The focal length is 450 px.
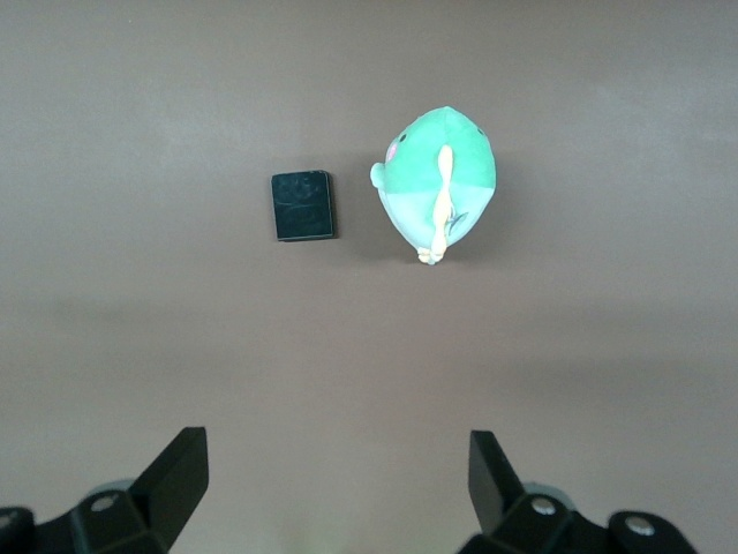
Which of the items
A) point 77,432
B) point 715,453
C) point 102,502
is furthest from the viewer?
point 77,432

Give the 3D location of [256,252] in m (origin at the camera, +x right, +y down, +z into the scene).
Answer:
(-0.152, -0.035, 0.589)

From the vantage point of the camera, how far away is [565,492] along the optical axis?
620mm

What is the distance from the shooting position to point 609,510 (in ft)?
2.03

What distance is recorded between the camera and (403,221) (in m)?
0.42

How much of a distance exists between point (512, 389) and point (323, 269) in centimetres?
29.9

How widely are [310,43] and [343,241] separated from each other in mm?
244

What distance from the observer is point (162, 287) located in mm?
606

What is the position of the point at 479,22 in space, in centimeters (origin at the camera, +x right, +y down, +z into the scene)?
(12.6, -30.1, 52.0)

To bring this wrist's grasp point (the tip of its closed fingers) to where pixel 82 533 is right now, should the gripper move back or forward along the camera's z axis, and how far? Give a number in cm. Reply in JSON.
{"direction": "back", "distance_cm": 6.6}

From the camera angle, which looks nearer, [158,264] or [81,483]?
[158,264]

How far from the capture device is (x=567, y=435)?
604mm

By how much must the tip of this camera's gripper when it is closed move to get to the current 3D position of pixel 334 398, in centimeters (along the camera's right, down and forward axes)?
(-4.0, 10.6, 45.4)

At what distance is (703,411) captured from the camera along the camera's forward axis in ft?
1.92

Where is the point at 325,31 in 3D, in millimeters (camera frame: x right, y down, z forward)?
(-56, -297, 533)

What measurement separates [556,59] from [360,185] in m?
0.27

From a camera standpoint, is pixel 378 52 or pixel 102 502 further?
pixel 378 52

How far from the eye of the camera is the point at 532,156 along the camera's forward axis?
0.54 m

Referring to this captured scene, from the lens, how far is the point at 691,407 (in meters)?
0.58

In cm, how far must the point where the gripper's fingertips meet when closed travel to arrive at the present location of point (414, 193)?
27.0

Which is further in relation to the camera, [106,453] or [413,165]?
[106,453]

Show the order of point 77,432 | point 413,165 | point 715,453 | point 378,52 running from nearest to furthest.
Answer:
1. point 413,165
2. point 378,52
3. point 715,453
4. point 77,432

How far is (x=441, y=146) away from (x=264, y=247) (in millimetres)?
297

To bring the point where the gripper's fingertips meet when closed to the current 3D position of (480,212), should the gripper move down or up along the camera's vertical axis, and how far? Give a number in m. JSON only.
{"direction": "up", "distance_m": 0.119}

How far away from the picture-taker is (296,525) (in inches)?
25.98

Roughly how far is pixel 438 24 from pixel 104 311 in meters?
0.58

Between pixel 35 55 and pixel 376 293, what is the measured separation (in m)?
0.53
